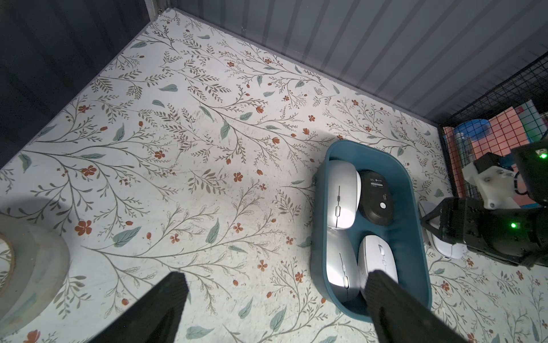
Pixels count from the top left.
the white mouse at x=345, y=181–the silver mouse at x=341, y=263 distance (centimeters): 11.6
the white mouse at x=345, y=181 real-world length (centimeters): 10.4
camera range to the black mouse at x=375, y=206 (centimeters): 33.5
the white mouse at x=345, y=181 width (centimeters): 5.2
